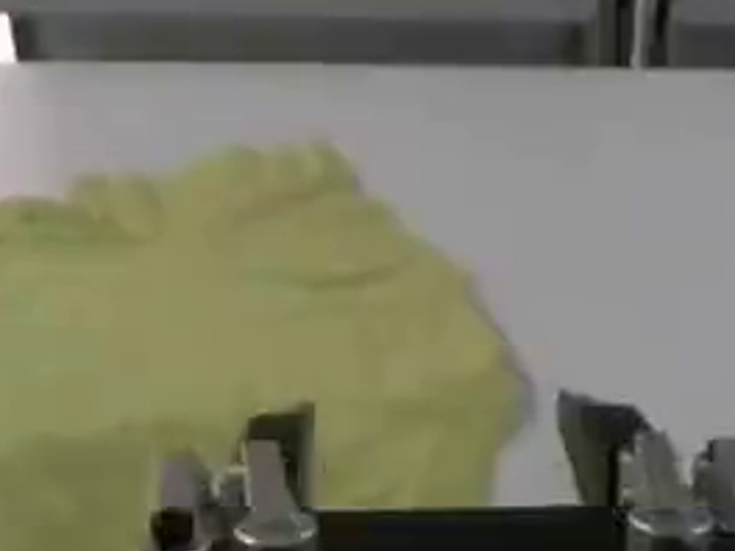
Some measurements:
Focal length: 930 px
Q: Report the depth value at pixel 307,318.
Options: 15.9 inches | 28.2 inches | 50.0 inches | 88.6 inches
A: 15.9 inches
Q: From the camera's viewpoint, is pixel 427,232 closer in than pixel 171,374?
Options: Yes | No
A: No
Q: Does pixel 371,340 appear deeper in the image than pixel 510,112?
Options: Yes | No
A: No
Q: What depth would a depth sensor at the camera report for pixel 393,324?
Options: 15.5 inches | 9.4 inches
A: 15.5 inches
